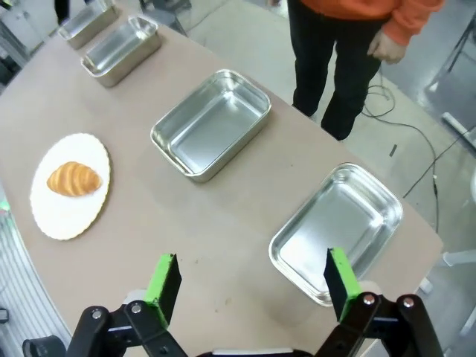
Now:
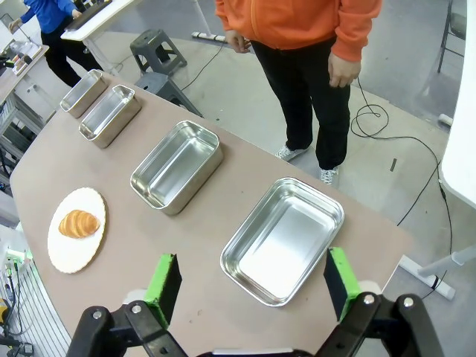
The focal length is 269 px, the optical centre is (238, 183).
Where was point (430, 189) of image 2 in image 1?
[424, 182]
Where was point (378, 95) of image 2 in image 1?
[388, 78]
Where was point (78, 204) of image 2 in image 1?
[74, 153]
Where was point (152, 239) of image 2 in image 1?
[172, 209]
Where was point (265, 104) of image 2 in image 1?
[271, 62]
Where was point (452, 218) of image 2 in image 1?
[440, 215]
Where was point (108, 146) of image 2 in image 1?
[116, 86]
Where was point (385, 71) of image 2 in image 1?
hidden
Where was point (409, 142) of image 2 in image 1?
[411, 131]
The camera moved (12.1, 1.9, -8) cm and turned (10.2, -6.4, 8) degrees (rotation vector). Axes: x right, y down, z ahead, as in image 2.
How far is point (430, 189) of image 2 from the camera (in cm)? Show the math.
Same point in image 1: (424, 182)
Lens distortion: too large to triangulate
Depth ≈ 117.4 cm
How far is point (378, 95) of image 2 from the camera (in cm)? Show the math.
Same point in image 1: (388, 78)
Lens distortion: too large to triangulate
Depth ≈ 151.3 cm
